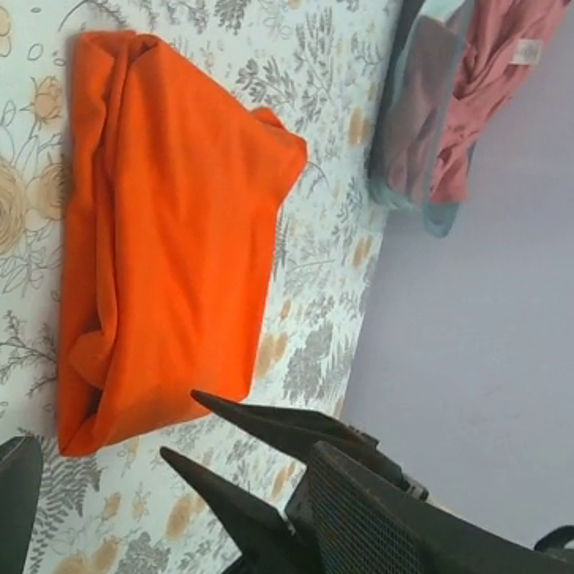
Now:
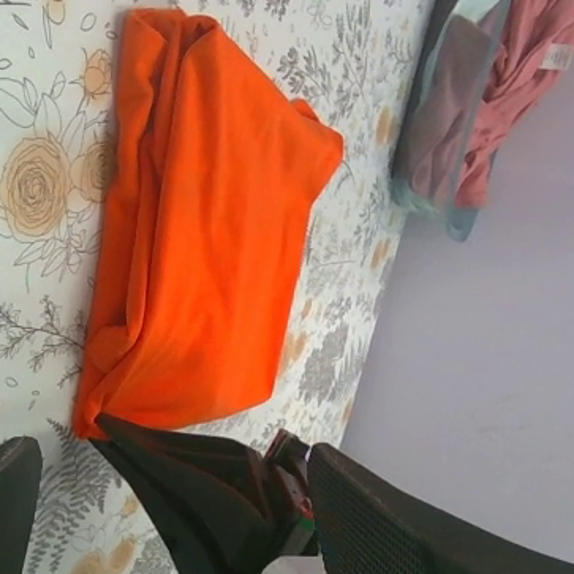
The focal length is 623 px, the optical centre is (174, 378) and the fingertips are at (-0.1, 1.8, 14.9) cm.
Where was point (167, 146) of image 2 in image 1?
[118, 160]
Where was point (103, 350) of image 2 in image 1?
[83, 356]
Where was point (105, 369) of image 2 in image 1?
[85, 374]
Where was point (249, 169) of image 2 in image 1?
[209, 178]
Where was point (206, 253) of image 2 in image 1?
[170, 261]
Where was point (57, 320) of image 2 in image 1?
[22, 333]
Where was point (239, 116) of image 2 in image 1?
[194, 127]
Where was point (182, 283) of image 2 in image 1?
[149, 291]
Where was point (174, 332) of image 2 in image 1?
[146, 338]
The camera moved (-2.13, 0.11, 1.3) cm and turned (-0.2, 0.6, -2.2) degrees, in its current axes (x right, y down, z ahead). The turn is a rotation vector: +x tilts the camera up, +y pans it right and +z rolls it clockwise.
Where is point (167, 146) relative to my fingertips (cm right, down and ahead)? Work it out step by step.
Match in image 1: (118, 160)
Lens distortion: small
Corrected for the turn = (118, 160) rotated by (0.2, -0.6, 2.2) degrees = (120, 155)
Disparity in x = 120 - 167 = -47 px
Pixels from centre = 120 - 174 = -54 px
Depth = (focal length * move right - pixels from centre * move ahead) / disparity = (623 * (-2.13) - (-54) * 1.3) / (-47) = (-1326.99 - (-70.2)) / (-47) = -1256.79 / (-47) = 26.7 cm
Right of the camera = (x - centre x) * depth / focal length = (167 - 174) * 26.7 / 623 = -0.3 cm
Down from the camera = (y - centre y) * depth / focal length = (146 - 378) * 26.7 / 623 = -9.9 cm
Offset = (right, down, depth) - fingertips = (-0.3, -9.9, 26.7) - (-0.1, 1.8, 14.9) = (-0.2, -11.7, 11.8) cm
Between the fingers? no
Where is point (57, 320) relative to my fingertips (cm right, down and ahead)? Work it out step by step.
Match in image 1: (22, 333)
Lens distortion: small
Corrected for the turn = (22, 333) rotated by (0.2, -0.6, 2.2) degrees = (17, 325)
Disparity in x = 17 - 57 = -40 px
Pixels from centre = 17 - 174 = -157 px
Depth = (focal length * move right - pixels from centre * move ahead) / disparity = (623 * (-2.13) - (-157) * 1.3) / (-40) = (-1326.99 - (-204.1)) / (-40) = -1122.89 / (-40) = 28.1 cm
Right of the camera = (x - centre x) * depth / focal length = (57 - 174) * 28.1 / 623 = -5.3 cm
Down from the camera = (y - centre y) * depth / focal length = (320 - 378) * 28.1 / 623 = -2.6 cm
Offset = (right, down, depth) - fingertips = (-5.3, -2.6, 28.1) - (-0.1, 1.8, 14.9) = (-5.2, -4.4, 13.2) cm
Between the fingers? no
